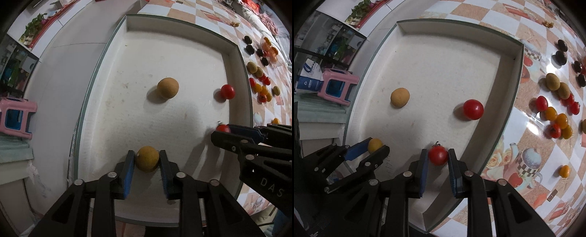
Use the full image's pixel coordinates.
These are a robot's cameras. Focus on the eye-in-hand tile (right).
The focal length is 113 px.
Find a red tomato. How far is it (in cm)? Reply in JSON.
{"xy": [473, 109], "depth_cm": 10.9}
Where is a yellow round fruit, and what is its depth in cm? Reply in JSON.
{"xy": [374, 145], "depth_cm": 14.0}
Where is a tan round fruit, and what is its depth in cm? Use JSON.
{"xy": [400, 97], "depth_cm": 13.0}
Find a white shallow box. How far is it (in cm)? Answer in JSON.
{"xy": [509, 73], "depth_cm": 11.6}
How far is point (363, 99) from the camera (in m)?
0.168
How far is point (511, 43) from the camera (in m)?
0.093
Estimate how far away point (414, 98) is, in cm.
14.8
